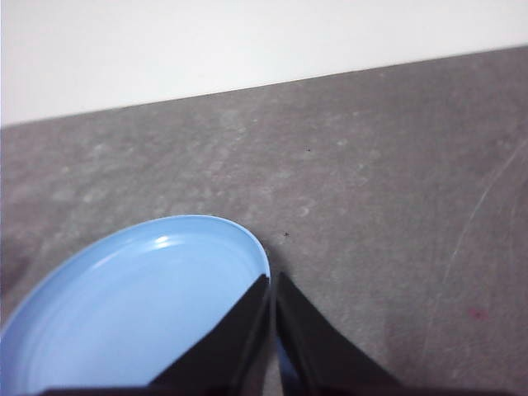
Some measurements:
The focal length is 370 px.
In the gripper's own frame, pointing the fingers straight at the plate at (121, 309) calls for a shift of 0.116 metres left and 0.114 metres down.
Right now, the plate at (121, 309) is 0.211 metres from the gripper tips.
